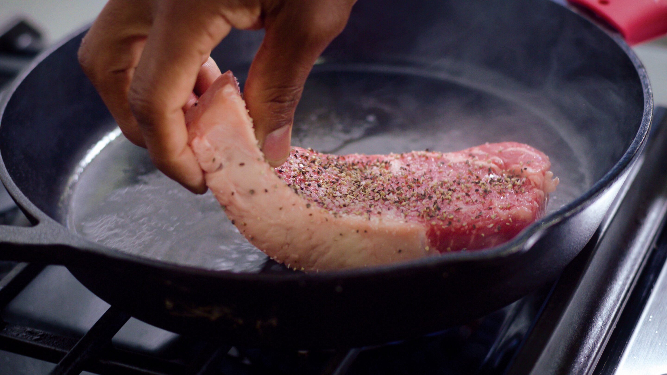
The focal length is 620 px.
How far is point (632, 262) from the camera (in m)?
0.297
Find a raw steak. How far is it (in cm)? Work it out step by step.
Pixel: (361, 192)
Endpoints: (204, 171), (540, 213)
Apparent size = √((540 − 204)² + (213 − 171)²) = 339 px
True size ≈ 16.0 cm
Depth = focal length × true size ÷ apparent size = 620 × 16.0 ÷ 339 = 29.3 cm
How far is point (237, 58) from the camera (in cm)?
45.6
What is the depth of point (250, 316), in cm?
23.3
